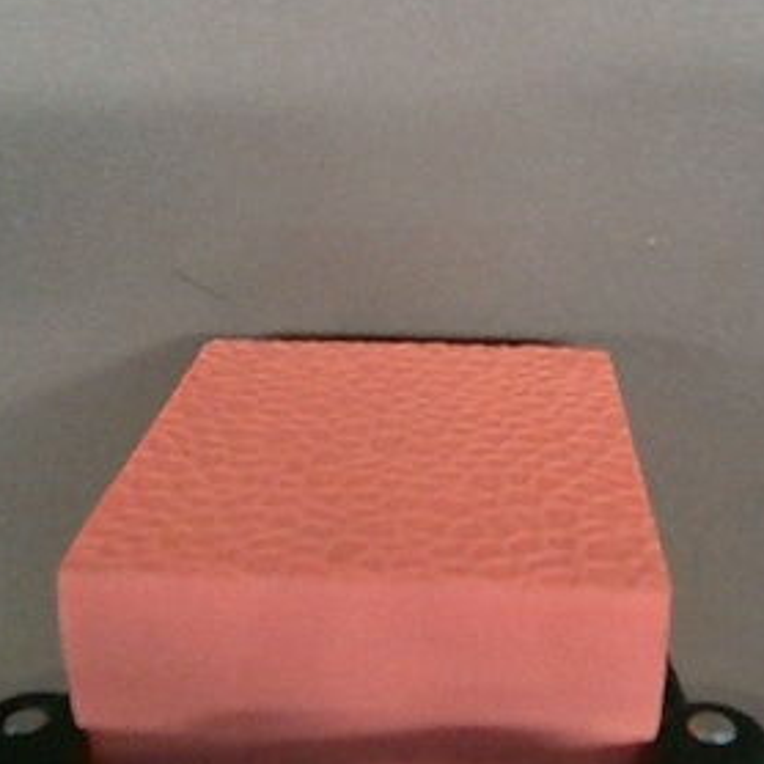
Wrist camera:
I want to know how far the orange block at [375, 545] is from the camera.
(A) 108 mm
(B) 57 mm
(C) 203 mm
(A) 108 mm
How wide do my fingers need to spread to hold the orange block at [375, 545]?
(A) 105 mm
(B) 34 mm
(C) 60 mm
(C) 60 mm
